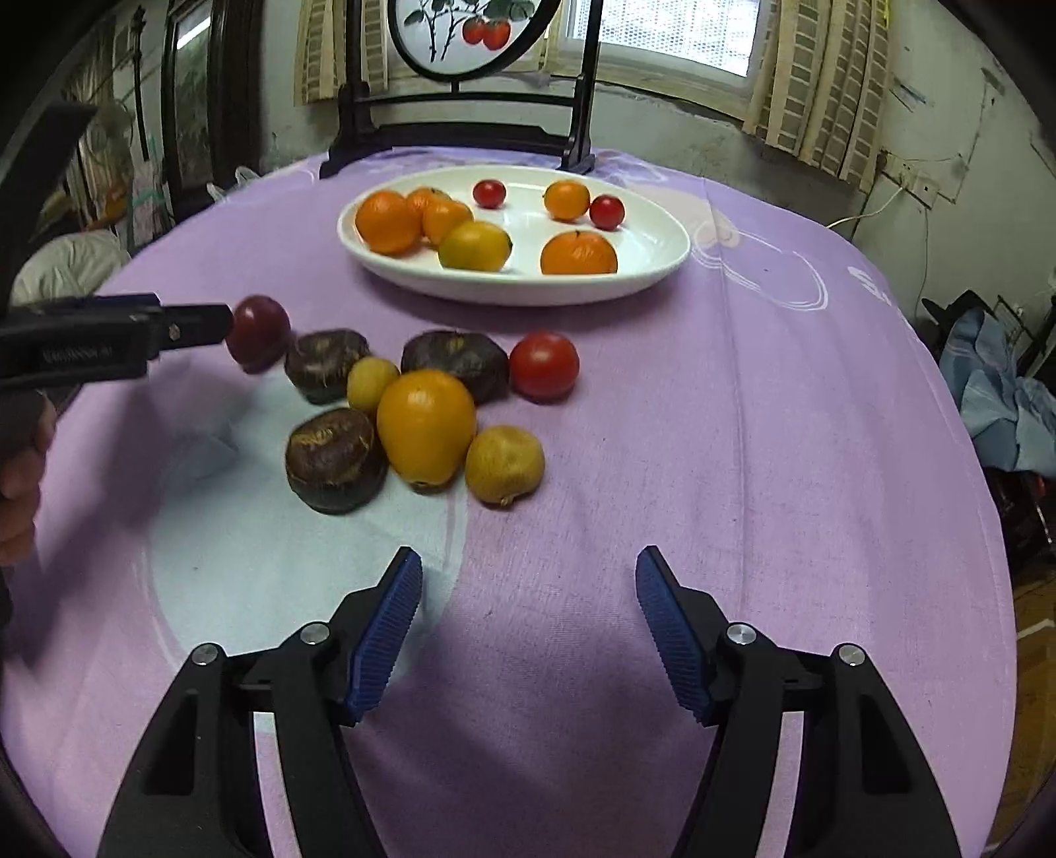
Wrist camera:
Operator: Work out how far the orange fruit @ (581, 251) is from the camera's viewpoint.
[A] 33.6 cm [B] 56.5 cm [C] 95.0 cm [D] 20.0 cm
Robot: D
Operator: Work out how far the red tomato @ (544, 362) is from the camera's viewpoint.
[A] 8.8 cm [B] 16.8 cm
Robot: B
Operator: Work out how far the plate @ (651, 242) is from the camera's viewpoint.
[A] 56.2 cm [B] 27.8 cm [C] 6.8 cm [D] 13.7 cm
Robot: B
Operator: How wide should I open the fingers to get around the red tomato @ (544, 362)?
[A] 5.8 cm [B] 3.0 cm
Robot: B
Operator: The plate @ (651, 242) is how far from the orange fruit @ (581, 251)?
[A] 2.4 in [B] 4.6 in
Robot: B
